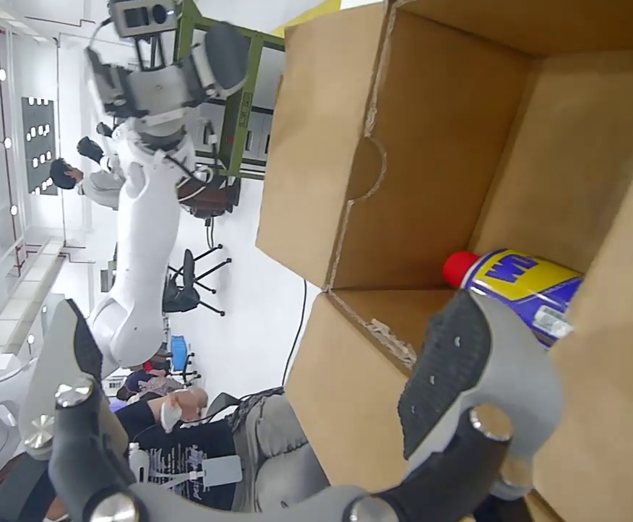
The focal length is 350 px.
- How much extra distance from the camera does the surface at x=215, y=155 have compared with the surface at x=212, y=502?
- 108.2 cm
- How far does the camera sit from the surface at x=12, y=418?
- 42.2 cm
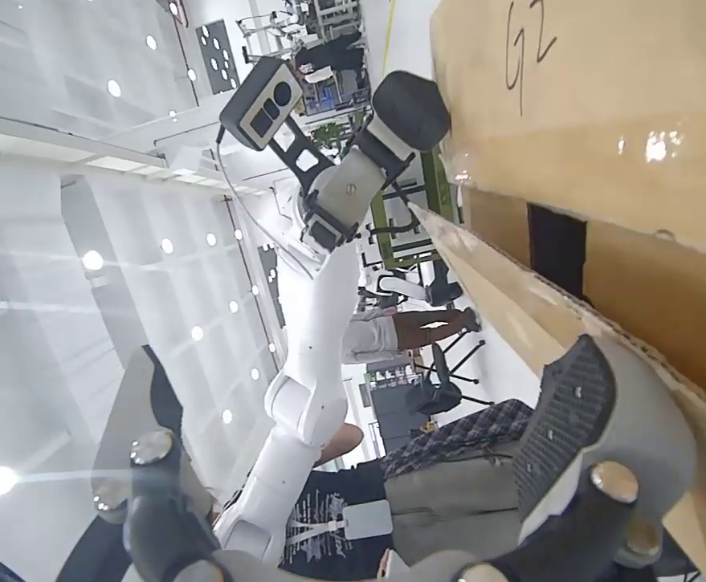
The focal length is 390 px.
- How much extra distance from the camera does the surface at x=30, y=350 have compared with the surface at x=552, y=433?
- 366.5 cm
- How far does the camera sit from the surface at x=680, y=102?
- 9.1 cm
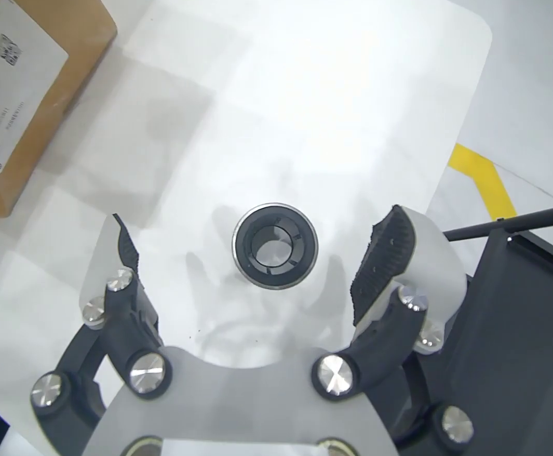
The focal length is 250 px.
- How much extra distance from the camera does the surface at x=302, y=64 have compared with the surface at x=255, y=267?
- 8.4 cm
- How far does the camera sit from the surface at x=216, y=32?
- 23.3 cm
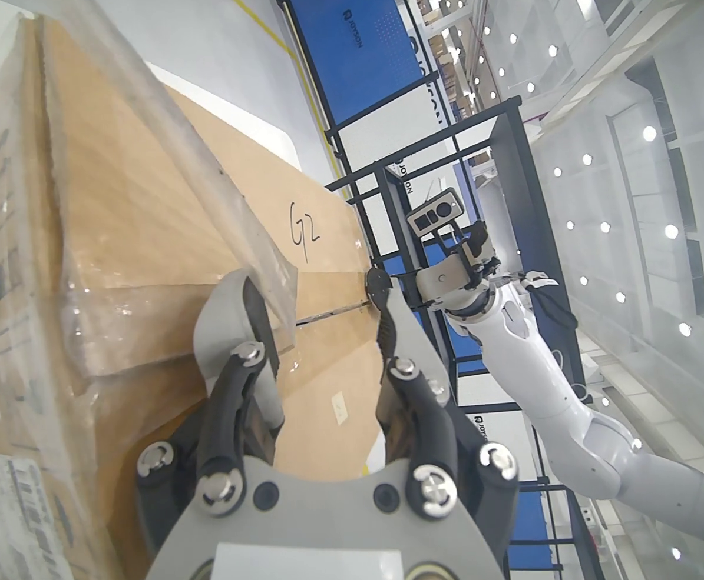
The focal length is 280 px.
- How much extra distance from the camera does the surface at x=309, y=50 have compared with the surface at x=255, y=297?
- 267.0 cm
- How far does the camera sit from the surface at x=560, y=573?
- 301.4 cm
